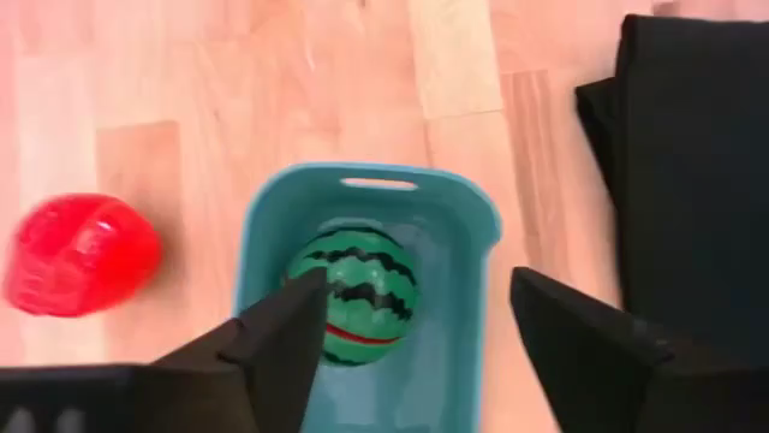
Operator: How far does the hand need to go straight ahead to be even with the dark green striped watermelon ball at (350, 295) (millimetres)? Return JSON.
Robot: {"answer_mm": 38}
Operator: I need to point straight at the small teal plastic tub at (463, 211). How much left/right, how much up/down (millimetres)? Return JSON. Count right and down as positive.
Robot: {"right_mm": 23, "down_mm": 0}
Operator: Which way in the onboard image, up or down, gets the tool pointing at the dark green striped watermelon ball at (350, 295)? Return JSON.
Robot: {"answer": "down"}
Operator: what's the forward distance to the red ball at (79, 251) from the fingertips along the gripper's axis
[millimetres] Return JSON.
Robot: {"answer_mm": 52}
